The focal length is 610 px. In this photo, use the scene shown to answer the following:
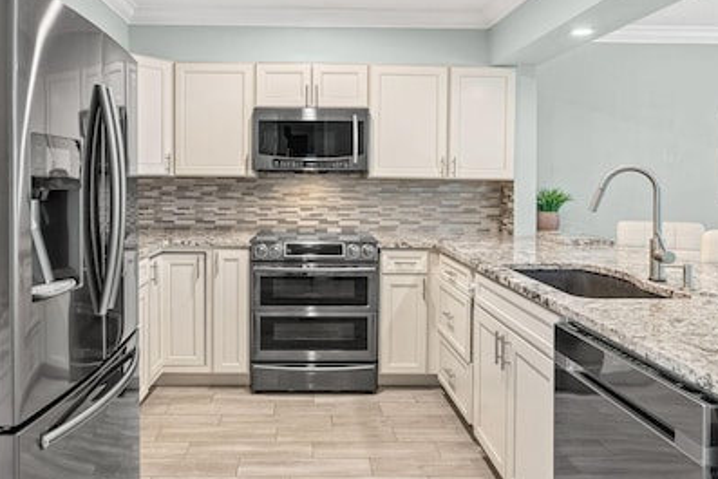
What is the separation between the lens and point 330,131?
398 centimetres

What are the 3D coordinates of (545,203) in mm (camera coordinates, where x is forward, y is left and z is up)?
(4586, -1374, 279)

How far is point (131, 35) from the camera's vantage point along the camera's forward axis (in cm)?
410

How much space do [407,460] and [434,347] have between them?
1047 mm

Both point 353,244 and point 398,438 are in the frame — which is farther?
point 353,244

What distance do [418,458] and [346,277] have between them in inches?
46.9

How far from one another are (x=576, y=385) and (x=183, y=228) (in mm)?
3236

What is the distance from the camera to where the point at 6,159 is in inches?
54.2

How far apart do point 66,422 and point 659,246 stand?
81.2 inches

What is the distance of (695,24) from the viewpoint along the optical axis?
463 cm

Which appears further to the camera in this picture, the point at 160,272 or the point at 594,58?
the point at 594,58

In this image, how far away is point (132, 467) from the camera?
7.93 ft

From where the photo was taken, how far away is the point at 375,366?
12.8ft

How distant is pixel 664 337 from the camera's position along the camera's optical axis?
154 centimetres

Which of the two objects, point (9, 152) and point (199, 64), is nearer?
point (9, 152)

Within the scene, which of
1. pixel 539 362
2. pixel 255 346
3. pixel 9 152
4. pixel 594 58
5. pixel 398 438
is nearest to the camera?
pixel 9 152

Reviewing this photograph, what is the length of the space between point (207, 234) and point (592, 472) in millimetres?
3099

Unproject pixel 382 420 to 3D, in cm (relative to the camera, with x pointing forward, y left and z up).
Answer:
(349, -12, -99)

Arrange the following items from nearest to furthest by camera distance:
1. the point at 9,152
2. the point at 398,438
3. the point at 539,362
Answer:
the point at 9,152 < the point at 539,362 < the point at 398,438

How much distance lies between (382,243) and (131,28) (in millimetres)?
2328

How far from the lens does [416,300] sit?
156 inches

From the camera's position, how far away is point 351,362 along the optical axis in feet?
12.7

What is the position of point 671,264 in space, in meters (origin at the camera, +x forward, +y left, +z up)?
(2.51, -1.24, -0.09)
